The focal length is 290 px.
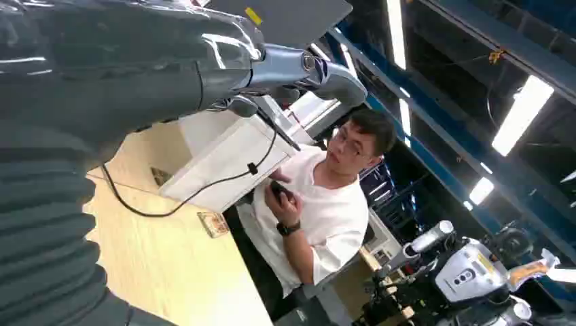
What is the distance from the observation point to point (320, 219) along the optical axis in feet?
2.802

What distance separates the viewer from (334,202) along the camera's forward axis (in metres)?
0.856

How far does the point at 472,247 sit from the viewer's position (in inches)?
68.01

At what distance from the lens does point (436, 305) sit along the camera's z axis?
5.870ft

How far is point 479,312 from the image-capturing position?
5.585ft

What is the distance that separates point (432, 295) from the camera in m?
1.810

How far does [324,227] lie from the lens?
850mm

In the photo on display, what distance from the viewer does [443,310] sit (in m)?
1.770
